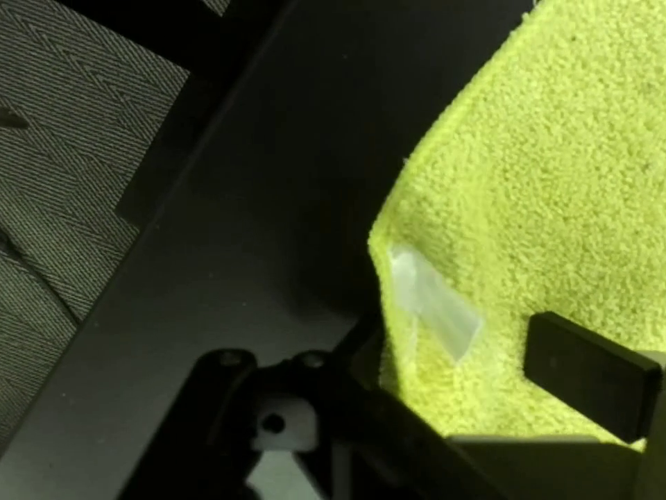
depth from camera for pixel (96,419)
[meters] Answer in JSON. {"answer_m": 0.175}
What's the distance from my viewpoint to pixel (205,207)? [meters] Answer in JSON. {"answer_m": 0.160}
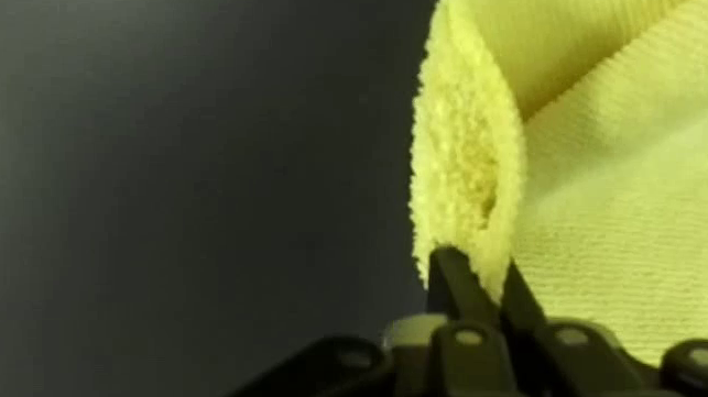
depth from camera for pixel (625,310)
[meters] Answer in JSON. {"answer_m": 0.183}
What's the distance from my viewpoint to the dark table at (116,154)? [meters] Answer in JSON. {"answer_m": 0.259}
